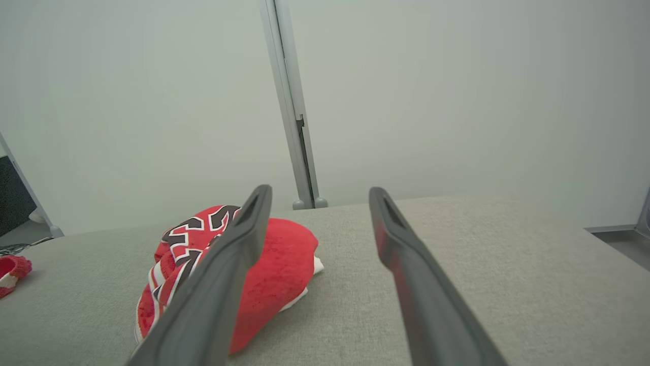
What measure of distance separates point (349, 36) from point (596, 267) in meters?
0.604

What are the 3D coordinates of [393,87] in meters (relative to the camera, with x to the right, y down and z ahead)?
(0.178, -0.235, 0.626)

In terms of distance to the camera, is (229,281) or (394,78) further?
(394,78)

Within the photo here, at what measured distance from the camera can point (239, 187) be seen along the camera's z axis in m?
0.771

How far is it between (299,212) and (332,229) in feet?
0.350

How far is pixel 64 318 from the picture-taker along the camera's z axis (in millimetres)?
282

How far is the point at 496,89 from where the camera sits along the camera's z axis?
604mm

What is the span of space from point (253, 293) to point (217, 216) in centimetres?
9.8

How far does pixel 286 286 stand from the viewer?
0.681ft

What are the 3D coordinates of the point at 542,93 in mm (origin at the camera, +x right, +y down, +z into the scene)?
(543, -215, 595)

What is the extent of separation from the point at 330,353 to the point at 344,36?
2.053ft

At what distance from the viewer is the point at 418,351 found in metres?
0.061

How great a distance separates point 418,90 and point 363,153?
0.212m

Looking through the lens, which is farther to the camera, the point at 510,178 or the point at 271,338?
the point at 510,178

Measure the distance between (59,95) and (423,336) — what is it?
107.2cm

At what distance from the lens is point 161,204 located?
818 mm

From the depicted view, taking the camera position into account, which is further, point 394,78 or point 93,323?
point 394,78

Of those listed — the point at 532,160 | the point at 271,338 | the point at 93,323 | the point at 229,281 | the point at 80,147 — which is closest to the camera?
the point at 229,281

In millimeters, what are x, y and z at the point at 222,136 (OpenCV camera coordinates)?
(-291, -125, 712)

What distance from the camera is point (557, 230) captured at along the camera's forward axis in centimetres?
31.5

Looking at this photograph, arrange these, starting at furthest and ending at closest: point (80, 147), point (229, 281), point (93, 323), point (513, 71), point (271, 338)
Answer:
point (80, 147) > point (513, 71) > point (93, 323) > point (271, 338) > point (229, 281)

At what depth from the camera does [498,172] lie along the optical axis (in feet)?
2.250

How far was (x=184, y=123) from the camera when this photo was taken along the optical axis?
0.706 meters
